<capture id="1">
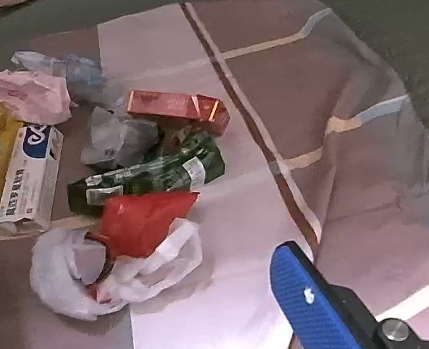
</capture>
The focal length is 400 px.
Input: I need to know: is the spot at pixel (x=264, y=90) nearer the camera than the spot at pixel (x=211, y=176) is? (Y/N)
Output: N
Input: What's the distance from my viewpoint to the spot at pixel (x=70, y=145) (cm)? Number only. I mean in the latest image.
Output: 41.3
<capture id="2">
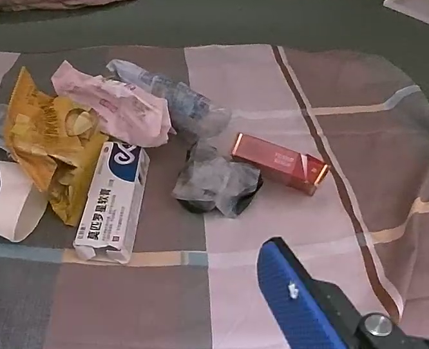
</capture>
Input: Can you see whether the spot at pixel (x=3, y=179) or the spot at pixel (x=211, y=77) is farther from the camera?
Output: spot at pixel (x=211, y=77)
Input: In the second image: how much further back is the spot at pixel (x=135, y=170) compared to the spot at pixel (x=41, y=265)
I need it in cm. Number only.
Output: 7.0
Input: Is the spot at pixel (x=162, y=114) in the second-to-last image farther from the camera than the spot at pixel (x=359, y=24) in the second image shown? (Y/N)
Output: N
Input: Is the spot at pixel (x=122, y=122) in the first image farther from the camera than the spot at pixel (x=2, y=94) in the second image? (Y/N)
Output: N
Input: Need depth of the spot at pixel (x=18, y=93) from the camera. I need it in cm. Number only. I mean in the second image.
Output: 31.8
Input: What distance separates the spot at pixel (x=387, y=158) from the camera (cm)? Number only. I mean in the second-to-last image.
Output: 37.3
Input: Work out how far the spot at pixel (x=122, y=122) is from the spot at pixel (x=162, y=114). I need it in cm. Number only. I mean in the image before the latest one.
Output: 3.8
